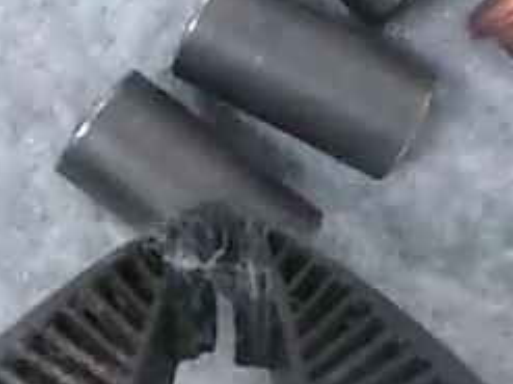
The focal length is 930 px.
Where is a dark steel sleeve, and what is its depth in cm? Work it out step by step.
Position in the image: (316, 77)
Edges: (196, 15), (418, 128)
Apparent size = √((418 - 196)² + (128 - 15)²) = 249 px
Real size ≈ 3.5 cm
Depth = focal length · real size / apparent size = 930 · 3.5 / 249 = 13.1 cm
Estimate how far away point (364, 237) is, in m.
0.144
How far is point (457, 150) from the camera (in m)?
0.147
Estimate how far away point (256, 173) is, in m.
0.133
